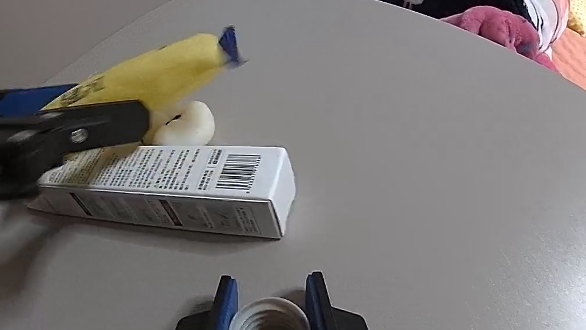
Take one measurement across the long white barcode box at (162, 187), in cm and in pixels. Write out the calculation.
Real span ≈ 3.6 cm
Opposite edges: (159, 226), (167, 146)
Span in pixels = sqrt((167 - 159)^2 + (226 - 146)^2) = 80 px
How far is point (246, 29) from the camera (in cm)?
25.9
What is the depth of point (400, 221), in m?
0.14
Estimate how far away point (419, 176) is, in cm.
14.9
